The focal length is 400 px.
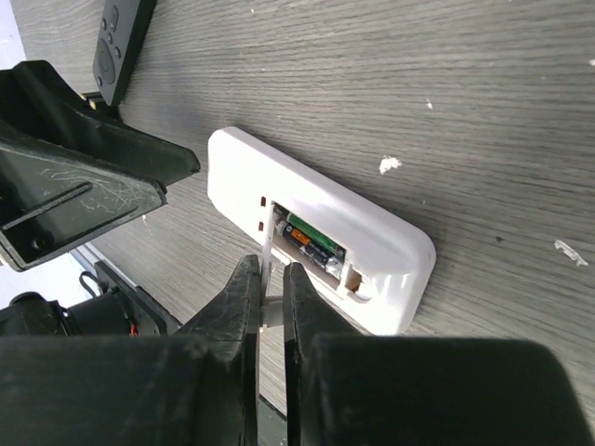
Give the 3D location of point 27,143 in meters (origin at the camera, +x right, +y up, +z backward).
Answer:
(-0.126, 0.037, -0.182)

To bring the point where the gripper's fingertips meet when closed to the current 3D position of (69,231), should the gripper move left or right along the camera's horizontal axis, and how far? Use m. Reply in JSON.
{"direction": "left", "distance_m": 0.110}

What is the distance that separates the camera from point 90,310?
0.446 m

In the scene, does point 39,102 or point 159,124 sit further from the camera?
point 159,124

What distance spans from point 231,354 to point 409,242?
0.108 meters

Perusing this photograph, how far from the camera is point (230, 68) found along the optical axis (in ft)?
0.683

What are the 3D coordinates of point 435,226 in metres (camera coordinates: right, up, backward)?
(0.050, -0.001, -0.147)

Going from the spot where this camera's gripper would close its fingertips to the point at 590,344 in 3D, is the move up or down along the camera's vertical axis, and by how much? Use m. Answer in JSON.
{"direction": "down", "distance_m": 0.018}

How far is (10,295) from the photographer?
0.665 m

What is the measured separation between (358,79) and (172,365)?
141 mm

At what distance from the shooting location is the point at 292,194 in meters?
0.172

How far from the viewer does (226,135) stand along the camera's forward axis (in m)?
0.206

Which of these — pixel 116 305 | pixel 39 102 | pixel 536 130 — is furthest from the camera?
pixel 116 305

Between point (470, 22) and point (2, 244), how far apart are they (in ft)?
0.728

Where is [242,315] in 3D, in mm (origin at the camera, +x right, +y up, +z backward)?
(-13, -21, -91)

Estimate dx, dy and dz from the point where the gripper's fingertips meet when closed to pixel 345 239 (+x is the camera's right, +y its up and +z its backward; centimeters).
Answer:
(2.6, 1.1, -0.4)

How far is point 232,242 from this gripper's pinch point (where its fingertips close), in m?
0.116

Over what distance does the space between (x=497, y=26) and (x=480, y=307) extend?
9.0 cm

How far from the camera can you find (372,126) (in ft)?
0.506

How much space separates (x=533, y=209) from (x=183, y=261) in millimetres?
269

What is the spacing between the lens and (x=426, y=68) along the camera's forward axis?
13.2 centimetres

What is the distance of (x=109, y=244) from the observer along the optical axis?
49.4 centimetres

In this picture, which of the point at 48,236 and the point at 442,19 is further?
the point at 48,236

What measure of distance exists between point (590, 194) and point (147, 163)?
21.1 centimetres

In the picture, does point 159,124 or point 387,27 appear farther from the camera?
point 159,124

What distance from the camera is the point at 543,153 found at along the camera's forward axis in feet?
0.377

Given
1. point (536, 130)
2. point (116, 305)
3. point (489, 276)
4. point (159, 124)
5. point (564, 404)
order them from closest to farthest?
point (564, 404) < point (536, 130) < point (489, 276) < point (159, 124) < point (116, 305)
